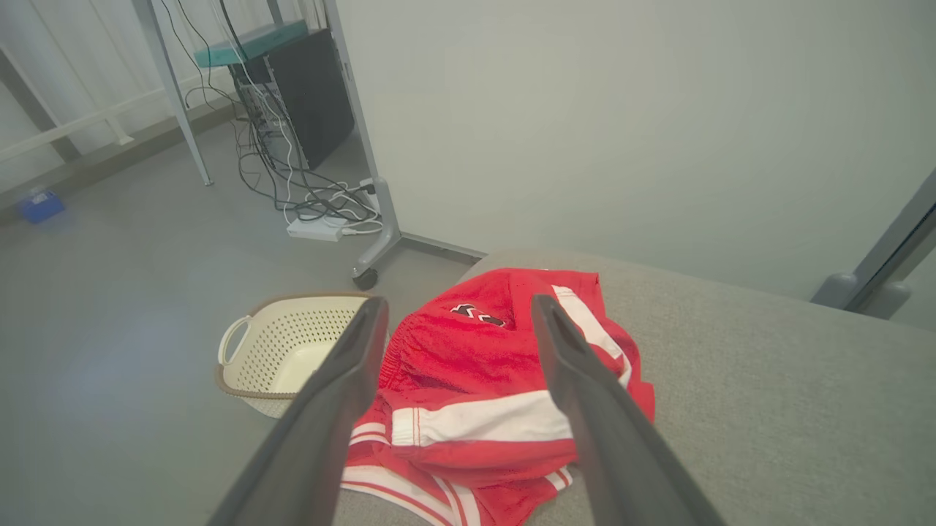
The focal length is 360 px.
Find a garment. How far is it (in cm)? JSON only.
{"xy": [463, 446], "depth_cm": 21.8}
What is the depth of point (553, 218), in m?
0.74
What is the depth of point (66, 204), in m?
1.42
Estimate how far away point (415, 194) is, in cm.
88.5
